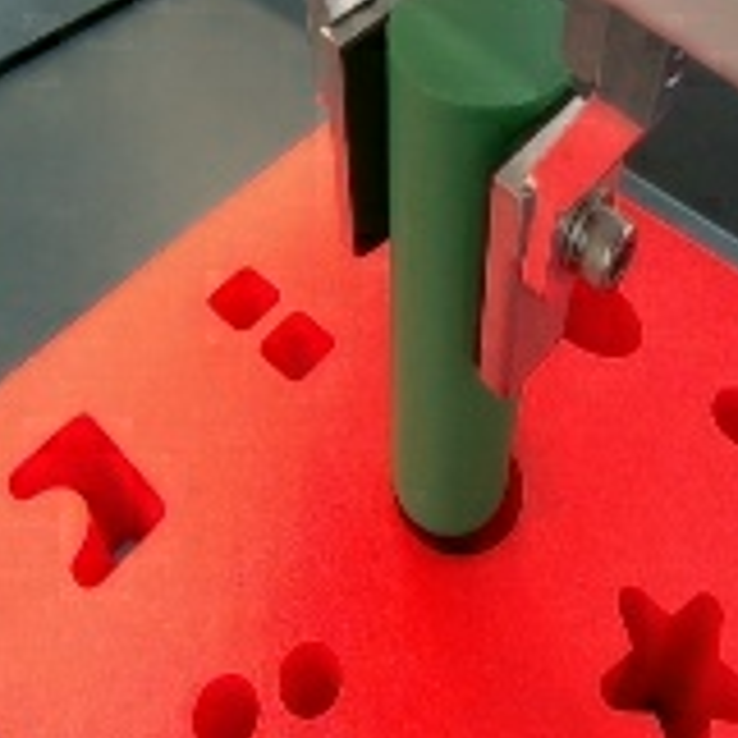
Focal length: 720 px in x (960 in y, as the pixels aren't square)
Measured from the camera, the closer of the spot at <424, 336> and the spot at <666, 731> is the spot at <424, 336>.
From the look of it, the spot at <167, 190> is 0.351 m from the camera.
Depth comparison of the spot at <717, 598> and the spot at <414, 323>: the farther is the spot at <717, 598>.
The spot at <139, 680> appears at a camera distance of 0.170 m.
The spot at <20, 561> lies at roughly 0.188 m from the camera.
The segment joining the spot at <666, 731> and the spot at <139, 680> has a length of 0.139 m.
